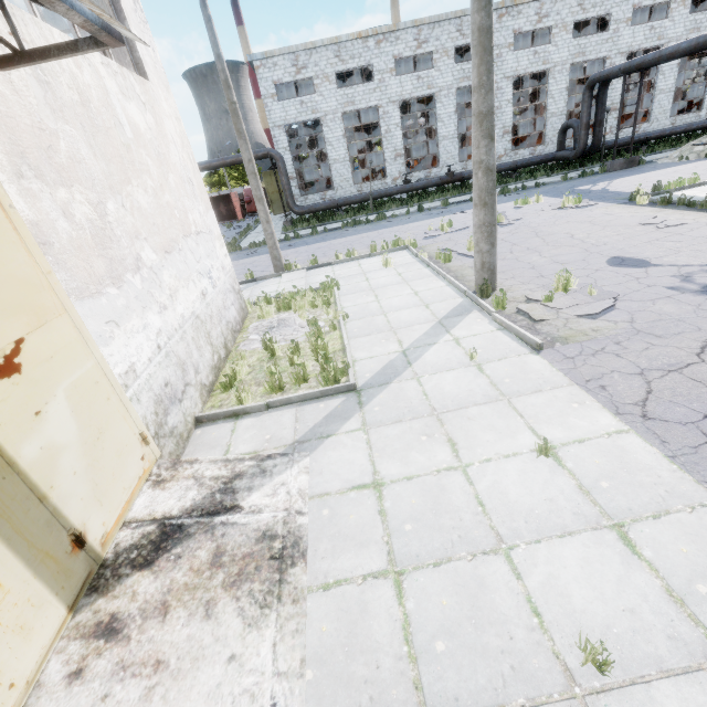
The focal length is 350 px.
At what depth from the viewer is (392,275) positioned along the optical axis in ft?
36.3

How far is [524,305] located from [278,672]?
7.06m

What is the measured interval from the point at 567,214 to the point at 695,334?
10310mm

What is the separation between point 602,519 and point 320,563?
8.62 feet

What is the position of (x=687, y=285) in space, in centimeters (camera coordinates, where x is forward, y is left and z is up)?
(686, -648, 132)

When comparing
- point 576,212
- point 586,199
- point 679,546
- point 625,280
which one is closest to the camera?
point 679,546

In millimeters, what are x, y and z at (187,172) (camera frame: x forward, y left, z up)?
(7879, 3706, 4026)

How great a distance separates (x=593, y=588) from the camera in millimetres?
2770

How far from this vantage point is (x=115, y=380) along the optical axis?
407cm

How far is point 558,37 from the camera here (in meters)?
26.4

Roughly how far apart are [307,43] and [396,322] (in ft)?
90.0

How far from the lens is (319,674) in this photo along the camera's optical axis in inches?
103

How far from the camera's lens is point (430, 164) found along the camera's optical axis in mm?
31875

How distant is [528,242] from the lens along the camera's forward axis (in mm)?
11477

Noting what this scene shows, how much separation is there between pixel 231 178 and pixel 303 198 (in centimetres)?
5868

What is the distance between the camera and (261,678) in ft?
8.54

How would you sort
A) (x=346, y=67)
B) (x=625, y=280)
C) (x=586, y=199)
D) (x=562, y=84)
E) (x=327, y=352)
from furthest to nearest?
(x=562, y=84) → (x=346, y=67) → (x=586, y=199) → (x=625, y=280) → (x=327, y=352)

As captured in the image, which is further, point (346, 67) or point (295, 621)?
point (346, 67)

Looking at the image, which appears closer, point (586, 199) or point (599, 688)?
point (599, 688)

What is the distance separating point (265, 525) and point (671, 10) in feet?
142

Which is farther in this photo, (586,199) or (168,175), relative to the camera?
(586,199)

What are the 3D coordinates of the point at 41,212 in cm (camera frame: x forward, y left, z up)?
(354, 313, 141)

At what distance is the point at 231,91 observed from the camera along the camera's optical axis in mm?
11445
